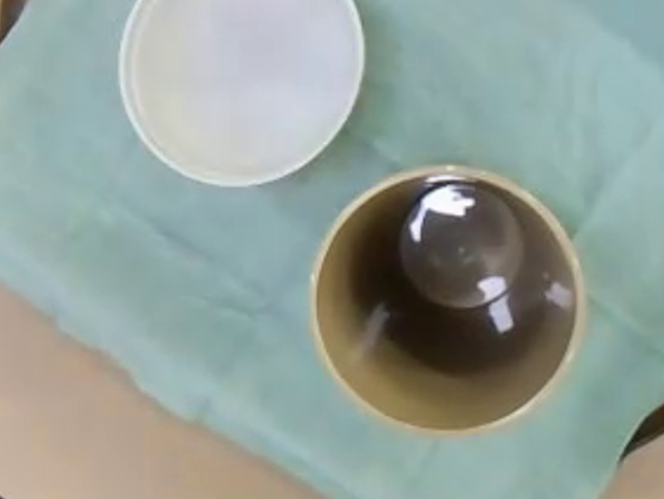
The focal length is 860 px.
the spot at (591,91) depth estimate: 40.0 cm
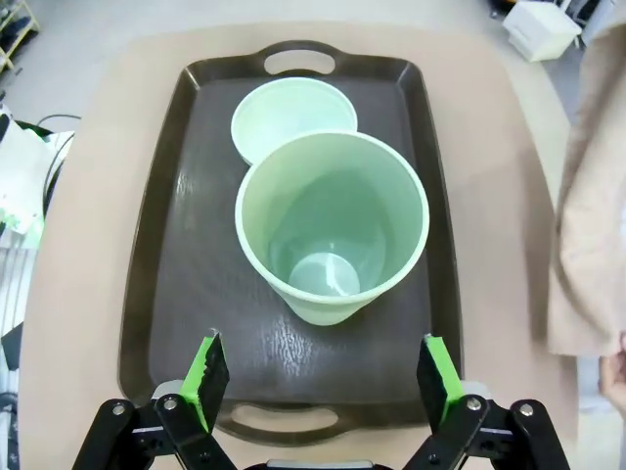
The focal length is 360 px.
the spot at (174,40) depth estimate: 43.1 cm
